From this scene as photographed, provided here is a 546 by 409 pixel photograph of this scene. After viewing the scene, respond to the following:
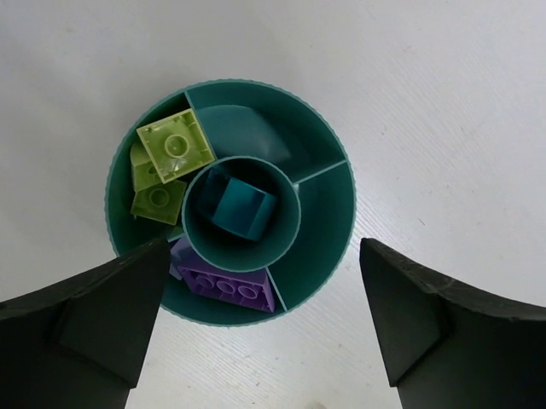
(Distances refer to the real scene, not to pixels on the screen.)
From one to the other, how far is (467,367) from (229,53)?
27.3cm

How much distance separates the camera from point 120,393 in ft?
0.342

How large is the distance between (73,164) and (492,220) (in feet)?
1.310

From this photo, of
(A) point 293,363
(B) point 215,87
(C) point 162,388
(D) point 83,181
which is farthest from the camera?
(A) point 293,363

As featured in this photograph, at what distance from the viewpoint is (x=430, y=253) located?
1.105 feet

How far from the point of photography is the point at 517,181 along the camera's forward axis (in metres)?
0.347

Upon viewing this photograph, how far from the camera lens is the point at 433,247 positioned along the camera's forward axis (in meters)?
0.337

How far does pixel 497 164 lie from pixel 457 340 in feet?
1.107

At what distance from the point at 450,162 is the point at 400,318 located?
27.5 centimetres

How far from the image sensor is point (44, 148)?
256 mm

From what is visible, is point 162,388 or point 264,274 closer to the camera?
point 264,274

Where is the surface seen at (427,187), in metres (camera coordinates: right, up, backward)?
(0.150, 0.021, -0.326)

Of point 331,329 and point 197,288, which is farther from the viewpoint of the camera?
point 331,329

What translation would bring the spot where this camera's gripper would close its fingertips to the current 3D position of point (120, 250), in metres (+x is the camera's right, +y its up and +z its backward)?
(-0.084, -0.007, -0.044)

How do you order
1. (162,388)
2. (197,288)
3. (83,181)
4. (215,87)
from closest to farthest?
(215,87), (197,288), (83,181), (162,388)

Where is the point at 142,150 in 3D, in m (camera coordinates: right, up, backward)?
(-0.076, 0.034, -0.191)

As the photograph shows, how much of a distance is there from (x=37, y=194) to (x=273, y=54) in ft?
0.727

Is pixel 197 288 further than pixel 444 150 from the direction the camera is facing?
No

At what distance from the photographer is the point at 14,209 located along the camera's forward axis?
25.7 centimetres

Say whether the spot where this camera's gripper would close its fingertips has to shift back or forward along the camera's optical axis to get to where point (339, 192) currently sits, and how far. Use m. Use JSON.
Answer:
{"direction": "forward", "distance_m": 0.076}

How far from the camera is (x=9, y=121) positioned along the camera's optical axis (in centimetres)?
24.9

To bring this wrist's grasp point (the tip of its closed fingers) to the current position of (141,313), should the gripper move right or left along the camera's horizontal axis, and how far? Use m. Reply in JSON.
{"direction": "left", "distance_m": 0.043}

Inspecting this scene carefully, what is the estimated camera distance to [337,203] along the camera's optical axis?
0.753 ft

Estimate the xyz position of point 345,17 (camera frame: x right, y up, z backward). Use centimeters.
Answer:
(6.1, 16.7, -28.8)

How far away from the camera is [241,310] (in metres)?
0.222

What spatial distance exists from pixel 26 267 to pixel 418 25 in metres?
0.396

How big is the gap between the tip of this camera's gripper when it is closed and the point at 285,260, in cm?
12.0
